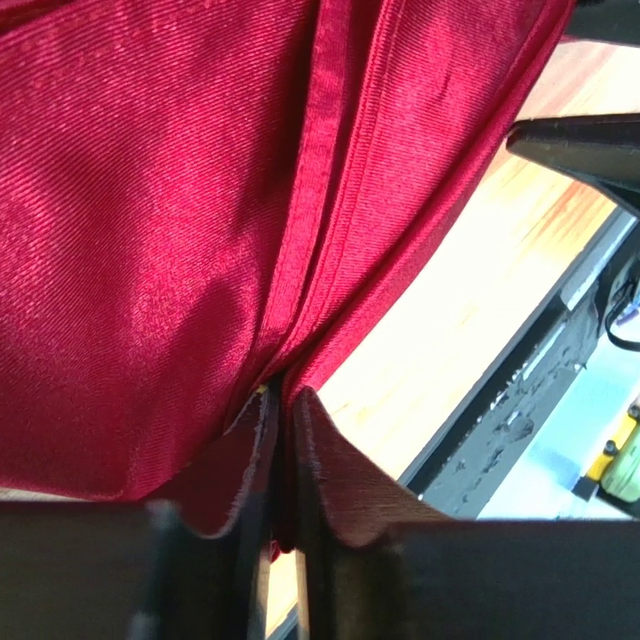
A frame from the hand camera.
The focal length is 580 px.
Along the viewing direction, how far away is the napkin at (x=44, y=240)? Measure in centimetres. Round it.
9 centimeters
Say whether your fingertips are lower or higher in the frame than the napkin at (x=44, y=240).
lower
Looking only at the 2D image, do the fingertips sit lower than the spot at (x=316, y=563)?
no
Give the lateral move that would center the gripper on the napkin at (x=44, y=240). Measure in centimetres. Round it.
left 4 centimeters
